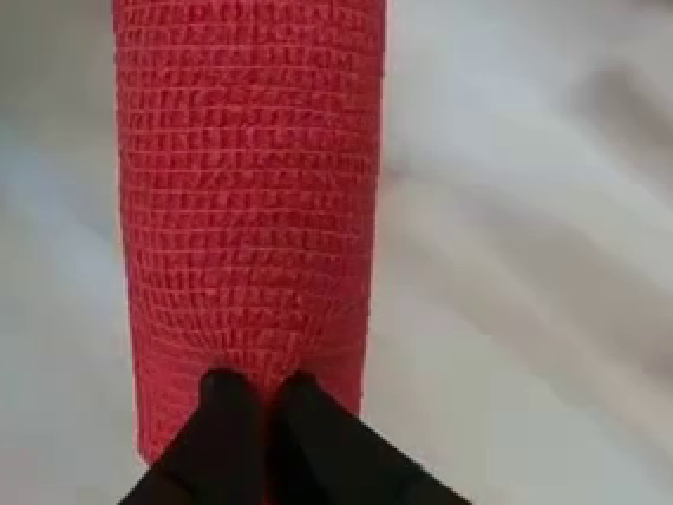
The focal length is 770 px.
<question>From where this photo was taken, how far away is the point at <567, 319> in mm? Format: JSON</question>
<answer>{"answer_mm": 250}</answer>
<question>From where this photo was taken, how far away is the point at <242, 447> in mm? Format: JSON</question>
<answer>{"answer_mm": 78}</answer>
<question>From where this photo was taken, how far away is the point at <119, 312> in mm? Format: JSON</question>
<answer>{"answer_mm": 268}</answer>
